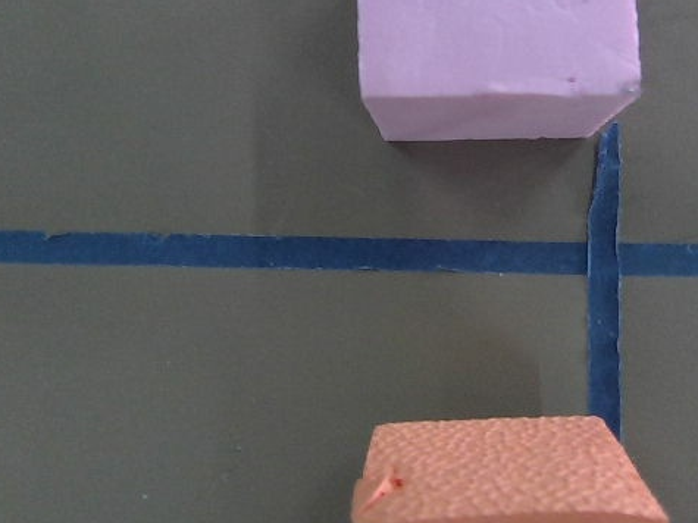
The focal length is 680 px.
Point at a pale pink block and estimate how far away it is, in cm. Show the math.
Pixel: (519, 482)
Endpoints: (359, 483), (642, 483)
Span in pixels = 642 - 359 = 283 px
Actual span ≈ 5.8 cm
Depth = focal length * actual span / span in pixels = 680 * 5.8 / 283 = 13.9 cm
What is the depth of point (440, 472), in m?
0.143
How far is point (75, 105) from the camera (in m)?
0.207
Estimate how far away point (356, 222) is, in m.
0.205
